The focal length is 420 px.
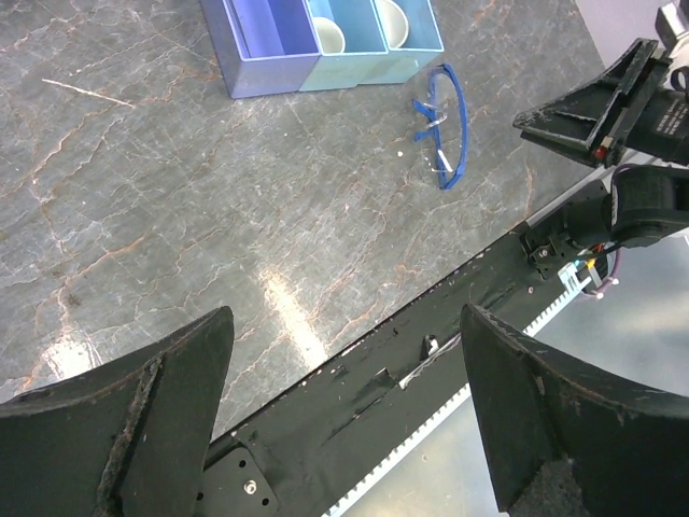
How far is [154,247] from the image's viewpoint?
0.36 meters

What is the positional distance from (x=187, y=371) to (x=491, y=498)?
482 millimetres

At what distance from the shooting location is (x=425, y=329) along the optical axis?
46.7cm

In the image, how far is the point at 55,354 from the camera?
0.32 meters

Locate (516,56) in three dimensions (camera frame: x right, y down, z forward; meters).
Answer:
(0.238, -0.292, 0.598)

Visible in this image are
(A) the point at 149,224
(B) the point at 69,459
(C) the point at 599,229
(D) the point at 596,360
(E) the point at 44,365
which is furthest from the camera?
(D) the point at 596,360

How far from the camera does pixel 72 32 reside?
0.36 m

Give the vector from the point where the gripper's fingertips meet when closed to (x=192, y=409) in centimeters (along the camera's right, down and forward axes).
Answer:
(-3.9, 2.0, -4.1)

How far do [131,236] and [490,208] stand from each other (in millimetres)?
409

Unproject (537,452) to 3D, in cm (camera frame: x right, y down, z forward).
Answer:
(3.9, 4.0, 8.6)

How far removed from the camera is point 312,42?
37.5 centimetres

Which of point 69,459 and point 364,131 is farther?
point 364,131

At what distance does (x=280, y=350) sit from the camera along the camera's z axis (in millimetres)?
397

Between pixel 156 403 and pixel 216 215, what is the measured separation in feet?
1.04

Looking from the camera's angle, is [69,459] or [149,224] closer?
[69,459]

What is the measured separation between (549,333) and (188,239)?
46.1 centimetres

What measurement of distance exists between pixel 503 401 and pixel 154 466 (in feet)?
0.27

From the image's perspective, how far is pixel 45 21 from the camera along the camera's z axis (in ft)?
1.15

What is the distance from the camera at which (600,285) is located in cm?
60.2

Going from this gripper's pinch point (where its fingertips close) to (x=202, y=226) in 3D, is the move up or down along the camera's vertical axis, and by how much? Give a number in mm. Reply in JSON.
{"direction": "up", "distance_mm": 49}

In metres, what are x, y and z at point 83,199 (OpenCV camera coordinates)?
(-0.220, -0.050, 0.344)

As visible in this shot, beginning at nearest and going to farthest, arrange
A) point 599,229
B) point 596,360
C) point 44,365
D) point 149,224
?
point 44,365, point 149,224, point 599,229, point 596,360

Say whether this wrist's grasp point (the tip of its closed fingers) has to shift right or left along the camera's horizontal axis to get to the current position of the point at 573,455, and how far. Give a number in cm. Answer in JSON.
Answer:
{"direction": "right", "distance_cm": 4.1}

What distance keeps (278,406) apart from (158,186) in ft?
0.74

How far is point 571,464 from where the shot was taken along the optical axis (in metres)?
0.07

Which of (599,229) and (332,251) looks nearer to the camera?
(332,251)

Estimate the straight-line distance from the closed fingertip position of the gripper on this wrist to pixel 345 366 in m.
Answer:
0.29
